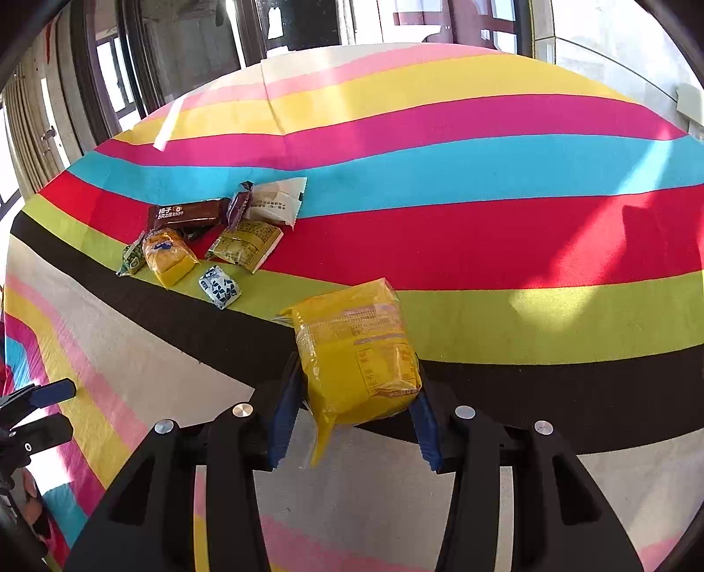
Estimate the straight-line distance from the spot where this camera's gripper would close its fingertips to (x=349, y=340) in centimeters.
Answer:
3.4

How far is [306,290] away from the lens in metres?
0.185

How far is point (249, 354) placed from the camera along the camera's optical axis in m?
0.154

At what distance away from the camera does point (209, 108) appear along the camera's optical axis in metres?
0.257

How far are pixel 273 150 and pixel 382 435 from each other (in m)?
0.289

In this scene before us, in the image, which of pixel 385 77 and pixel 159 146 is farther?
pixel 159 146

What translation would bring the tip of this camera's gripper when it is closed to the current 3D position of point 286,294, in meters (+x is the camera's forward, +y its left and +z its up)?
(0.055, 0.048, 0.035)

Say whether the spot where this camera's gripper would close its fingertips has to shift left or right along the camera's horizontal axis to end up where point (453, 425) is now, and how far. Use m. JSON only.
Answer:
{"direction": "right", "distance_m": 0.030}

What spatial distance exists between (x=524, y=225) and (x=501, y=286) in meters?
0.046

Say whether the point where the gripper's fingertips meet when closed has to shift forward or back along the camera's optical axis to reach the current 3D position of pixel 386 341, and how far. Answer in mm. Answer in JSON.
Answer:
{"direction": "back", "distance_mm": 31}

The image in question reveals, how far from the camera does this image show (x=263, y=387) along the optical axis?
9.1 cm

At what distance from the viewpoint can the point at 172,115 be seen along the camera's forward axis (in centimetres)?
27.7

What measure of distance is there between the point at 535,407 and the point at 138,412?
23.6 cm

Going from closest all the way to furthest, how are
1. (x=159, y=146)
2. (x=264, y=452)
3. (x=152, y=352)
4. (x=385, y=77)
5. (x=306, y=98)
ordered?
(x=264, y=452)
(x=152, y=352)
(x=385, y=77)
(x=306, y=98)
(x=159, y=146)

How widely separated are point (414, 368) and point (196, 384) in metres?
0.133

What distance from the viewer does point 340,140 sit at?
9.20 inches

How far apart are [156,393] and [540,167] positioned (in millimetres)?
310

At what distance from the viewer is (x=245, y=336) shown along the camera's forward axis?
0.164m

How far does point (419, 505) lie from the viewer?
0.291 ft

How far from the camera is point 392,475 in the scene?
0.100 meters

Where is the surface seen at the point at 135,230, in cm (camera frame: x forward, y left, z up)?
(28.0, 30.6, 8.7)

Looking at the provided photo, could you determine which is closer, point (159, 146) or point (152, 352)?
point (152, 352)

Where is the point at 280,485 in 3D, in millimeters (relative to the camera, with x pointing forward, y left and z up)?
(101, 35, -92)

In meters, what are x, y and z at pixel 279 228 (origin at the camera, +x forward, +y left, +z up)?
(0.232, 0.067, 0.057)

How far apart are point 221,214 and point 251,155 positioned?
0.261 feet

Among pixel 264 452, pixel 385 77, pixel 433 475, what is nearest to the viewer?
pixel 264 452

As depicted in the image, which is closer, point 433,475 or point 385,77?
point 433,475
